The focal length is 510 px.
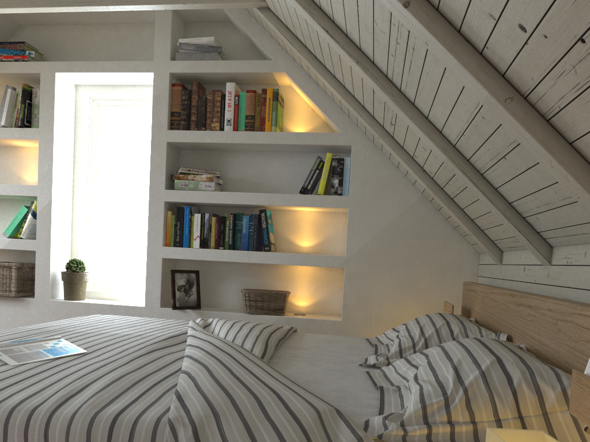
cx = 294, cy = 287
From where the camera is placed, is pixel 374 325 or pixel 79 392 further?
pixel 374 325

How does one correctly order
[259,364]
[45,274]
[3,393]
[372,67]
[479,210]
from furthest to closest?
[45,274] > [479,210] > [372,67] > [259,364] > [3,393]

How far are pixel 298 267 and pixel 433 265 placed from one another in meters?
0.77

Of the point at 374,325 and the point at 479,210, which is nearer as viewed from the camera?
the point at 479,210

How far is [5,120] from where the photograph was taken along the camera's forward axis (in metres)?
2.98

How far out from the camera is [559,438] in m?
0.93

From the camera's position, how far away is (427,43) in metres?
1.05

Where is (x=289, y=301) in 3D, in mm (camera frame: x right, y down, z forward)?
(-32, 86, 2987)

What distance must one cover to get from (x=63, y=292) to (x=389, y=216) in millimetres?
2030

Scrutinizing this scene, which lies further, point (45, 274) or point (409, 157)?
point (45, 274)

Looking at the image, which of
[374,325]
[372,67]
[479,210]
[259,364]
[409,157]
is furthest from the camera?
[374,325]

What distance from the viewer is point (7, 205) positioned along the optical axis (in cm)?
324

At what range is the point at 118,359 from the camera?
4.49 ft

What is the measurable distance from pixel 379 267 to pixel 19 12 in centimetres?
216

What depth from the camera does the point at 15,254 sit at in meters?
3.25

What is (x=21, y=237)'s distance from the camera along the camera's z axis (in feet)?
10.0

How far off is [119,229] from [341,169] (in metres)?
1.53

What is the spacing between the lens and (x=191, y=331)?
1856mm

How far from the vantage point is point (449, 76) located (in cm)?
120

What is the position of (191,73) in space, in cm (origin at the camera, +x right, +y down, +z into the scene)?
(-58, -119, 282)

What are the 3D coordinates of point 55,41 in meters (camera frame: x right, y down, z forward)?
(-1.49, -1.52, 3.14)

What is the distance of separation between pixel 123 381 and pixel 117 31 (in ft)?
8.78

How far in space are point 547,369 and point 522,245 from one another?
3.04ft
